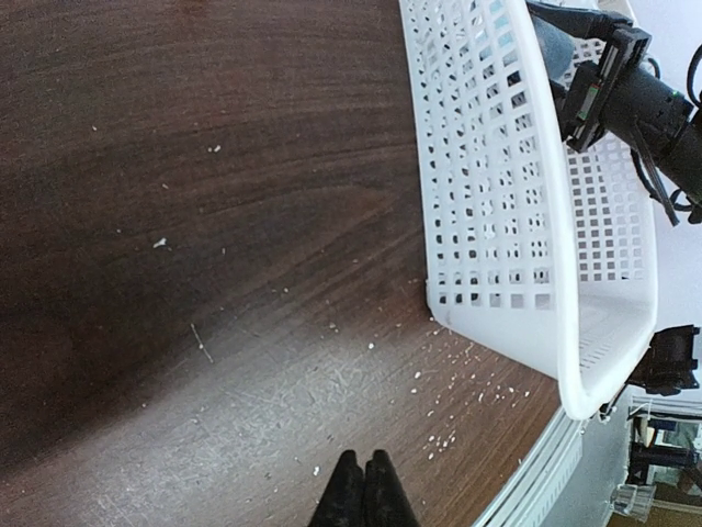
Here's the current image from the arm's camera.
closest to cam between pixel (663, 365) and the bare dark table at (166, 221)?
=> The bare dark table at (166, 221).
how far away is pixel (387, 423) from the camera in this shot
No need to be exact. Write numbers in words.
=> Twenty centimetres.
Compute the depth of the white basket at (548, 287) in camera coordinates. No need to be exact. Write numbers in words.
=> Twelve centimetres.
